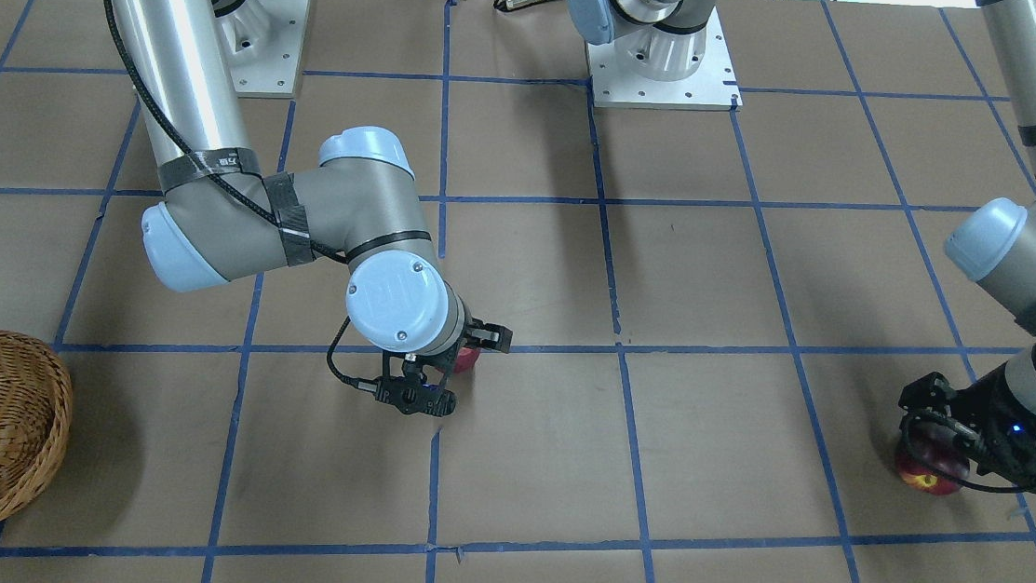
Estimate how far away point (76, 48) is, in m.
1.083
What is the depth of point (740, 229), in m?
0.970
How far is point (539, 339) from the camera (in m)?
0.864
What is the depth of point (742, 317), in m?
0.901
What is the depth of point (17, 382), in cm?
79.1
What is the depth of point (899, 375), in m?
0.865
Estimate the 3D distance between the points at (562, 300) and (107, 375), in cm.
59.4
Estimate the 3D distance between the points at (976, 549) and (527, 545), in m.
0.529
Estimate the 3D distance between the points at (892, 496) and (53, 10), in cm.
147.3
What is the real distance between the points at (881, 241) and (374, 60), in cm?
85.1
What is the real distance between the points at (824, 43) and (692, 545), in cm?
91.4
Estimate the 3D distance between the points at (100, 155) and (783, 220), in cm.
103.9
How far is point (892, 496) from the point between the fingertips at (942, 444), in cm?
8.6
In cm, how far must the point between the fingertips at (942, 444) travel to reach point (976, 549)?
12.2
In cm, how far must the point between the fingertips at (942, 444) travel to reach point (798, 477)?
17.2
